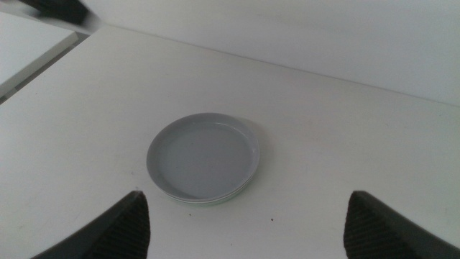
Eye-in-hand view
Fingertips: closer than 0.18 metres to the mint tint? Yes or no? -> no
